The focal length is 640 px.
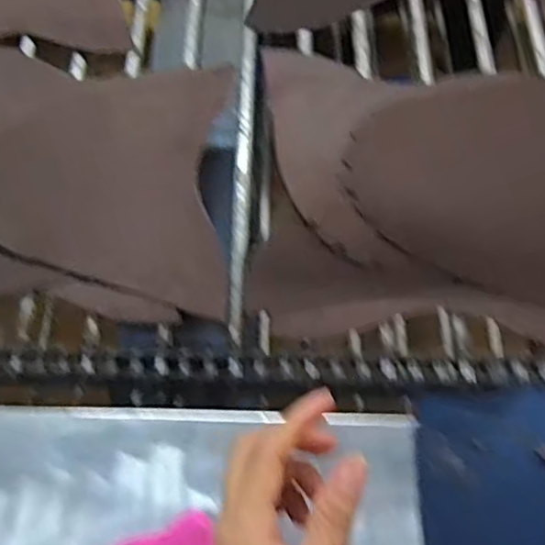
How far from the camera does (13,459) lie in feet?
1.425

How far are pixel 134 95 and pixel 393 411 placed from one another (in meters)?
0.371

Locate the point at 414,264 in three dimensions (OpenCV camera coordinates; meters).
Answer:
(0.113, -0.007, 0.527)

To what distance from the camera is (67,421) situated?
45.3 cm

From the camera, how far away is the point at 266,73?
2.032 ft

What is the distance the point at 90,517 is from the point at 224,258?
0.218 metres

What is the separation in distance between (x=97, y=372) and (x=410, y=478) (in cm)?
24.0

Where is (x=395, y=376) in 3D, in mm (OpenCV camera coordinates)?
(91, 77, 491)

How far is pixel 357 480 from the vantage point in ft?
0.976

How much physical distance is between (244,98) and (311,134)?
0.083 meters

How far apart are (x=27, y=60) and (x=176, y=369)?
36.2cm

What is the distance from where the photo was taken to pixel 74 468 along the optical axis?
1.437ft

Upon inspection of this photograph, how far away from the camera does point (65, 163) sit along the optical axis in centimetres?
56.8

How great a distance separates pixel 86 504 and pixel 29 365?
12.2 cm

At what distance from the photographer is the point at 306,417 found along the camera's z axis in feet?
1.023

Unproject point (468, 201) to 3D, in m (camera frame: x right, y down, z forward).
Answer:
(0.176, -0.065, 0.593)

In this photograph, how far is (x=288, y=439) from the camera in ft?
1.004

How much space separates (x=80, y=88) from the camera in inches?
24.01
